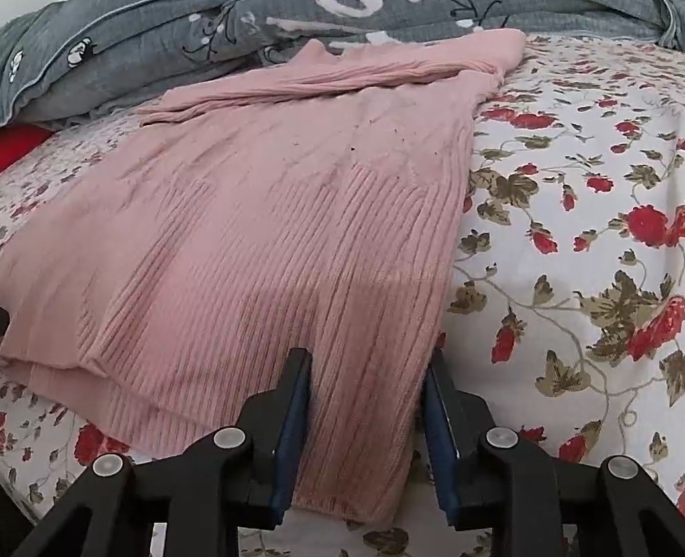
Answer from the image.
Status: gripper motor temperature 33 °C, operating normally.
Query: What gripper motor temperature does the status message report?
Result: 33 °C
Query: How far is the spot at pixel 438,218 from where the picture was taken? Measure in mm.
Result: ~129 millimeters.
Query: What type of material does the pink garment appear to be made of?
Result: Ribbed knit fabric
Query: depth check: the pink ribbed knit sweater located at 258,231 beyond the spot at pixel 239,517? (Y/N)
Result: Y.
Query: Using depth, how far is the spot at pixel 572,416 from the pink ribbed knit sweater located at 258,231? Measure in mm.
Result: ~126 millimeters.
Query: If I drew a straight line from the spot at pixel 205,256 to the spot at pixel 507,18, how long would it be? Measure in mm.
Result: ~513 millimeters.
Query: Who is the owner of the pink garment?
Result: The photo cannot show this.
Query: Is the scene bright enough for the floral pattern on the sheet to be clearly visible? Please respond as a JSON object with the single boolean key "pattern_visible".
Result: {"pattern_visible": true}
